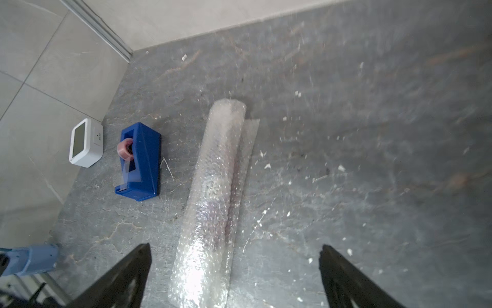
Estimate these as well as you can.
How much more forward travel do the fingers need to be level with the blue dispenser in inches? No need to be exact. Tell me briefly.
10 in ahead.
How much do the fingers need to go left or right to get in line with the blue dispenser in inches? No need to be exact. Tell me briefly.
Just about 8 in to the left.
